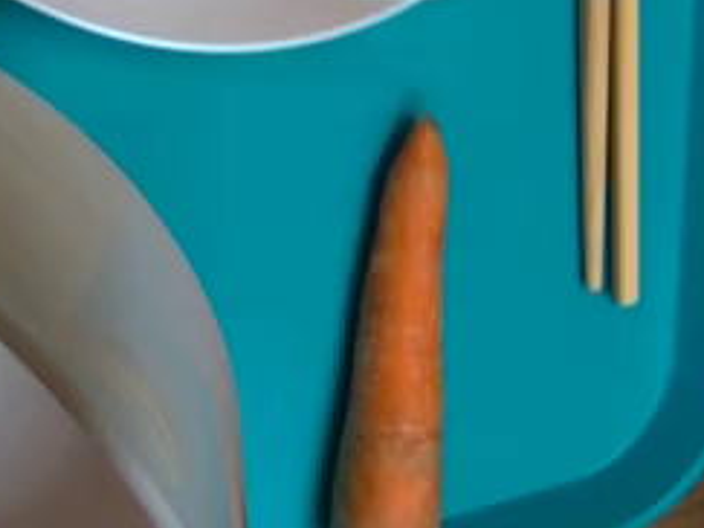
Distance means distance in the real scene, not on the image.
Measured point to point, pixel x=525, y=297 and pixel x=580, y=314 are 2.0 centimeters apart.
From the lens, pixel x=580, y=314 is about 28.1 centimeters away.
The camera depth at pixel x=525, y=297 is 27.1 centimeters.
